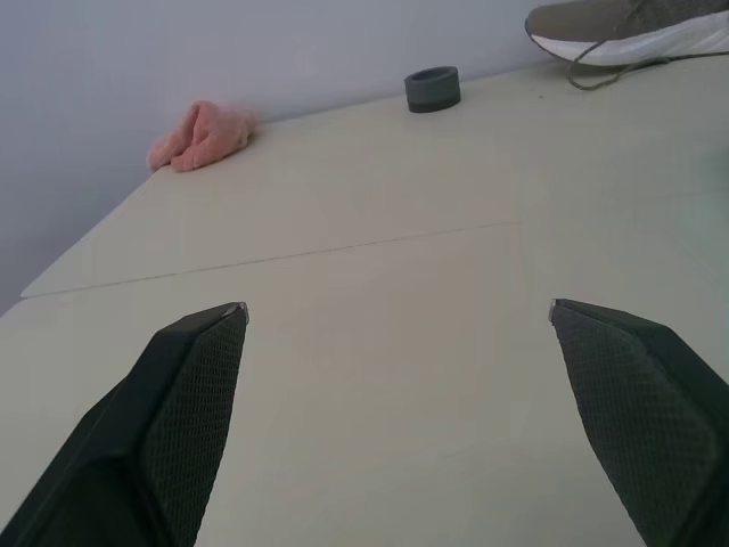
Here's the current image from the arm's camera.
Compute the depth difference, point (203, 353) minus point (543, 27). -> Roughly -15.9 inches.
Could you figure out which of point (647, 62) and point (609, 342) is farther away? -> Point (647, 62) sits farther back.
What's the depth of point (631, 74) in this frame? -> Approximately 18.0 inches.
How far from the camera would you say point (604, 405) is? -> The depth is 3.2 inches.
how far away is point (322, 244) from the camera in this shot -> Estimated at 13.0 inches.
